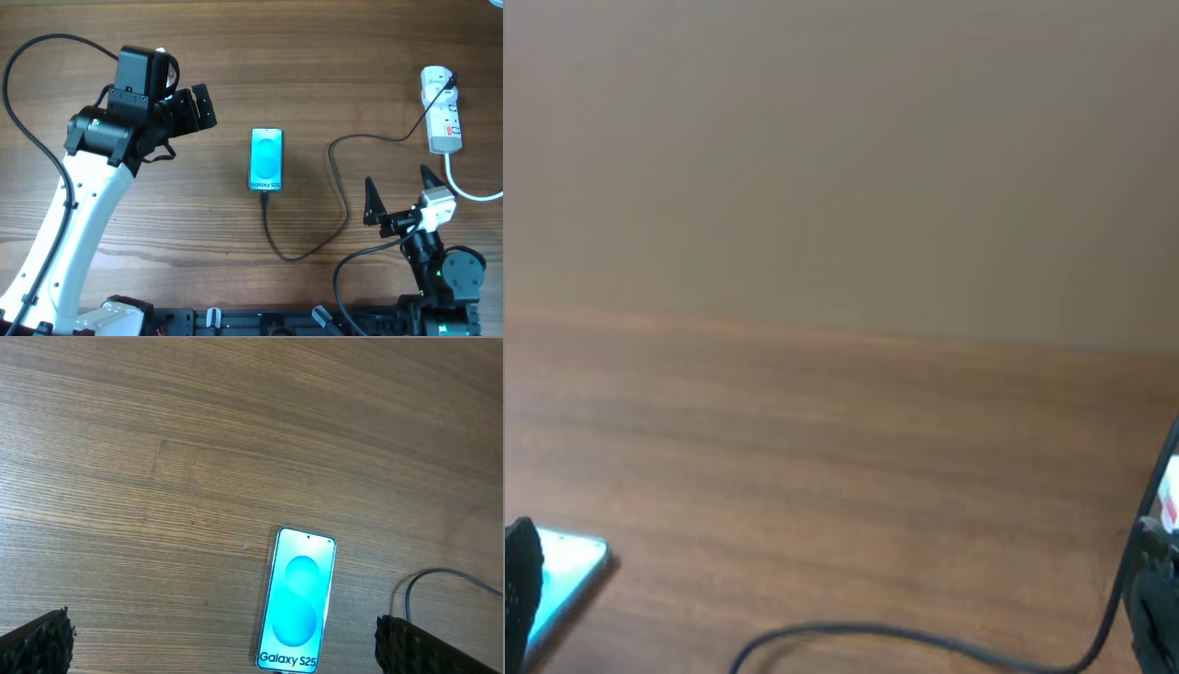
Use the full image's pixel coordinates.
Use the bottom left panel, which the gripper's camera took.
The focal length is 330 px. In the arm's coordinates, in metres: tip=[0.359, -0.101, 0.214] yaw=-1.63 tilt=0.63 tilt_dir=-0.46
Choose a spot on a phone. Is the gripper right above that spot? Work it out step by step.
Phone: at (298, 597)
Going straight down, the gripper lands at: (164, 577)
Gap right in the picture: about 0.138 m
Gap up in the picture: about -0.022 m
Picture right, in the arm's axes = (cos(yaw), sin(yaw)) = (cos(-1.63), sin(-1.63)) = (-0.059, -0.998)
Picture up, in the arm's axes = (-sin(yaw), cos(yaw)) = (0.998, -0.059)
Move = gap right * picture right + gap up * picture up = 0.138 * (-0.059, -0.998) + (-0.022) * (0.998, -0.059) = (-0.030, -0.136) m
New position = tip + move = (0.359, -0.101) + (-0.030, -0.136) = (0.329, -0.237) m
Distance to move = sqrt((-0.030)^2 + (-0.136)^2) = 0.139 m
Lined up (within 0.02 m)? 0.139 >= 0.02, so no
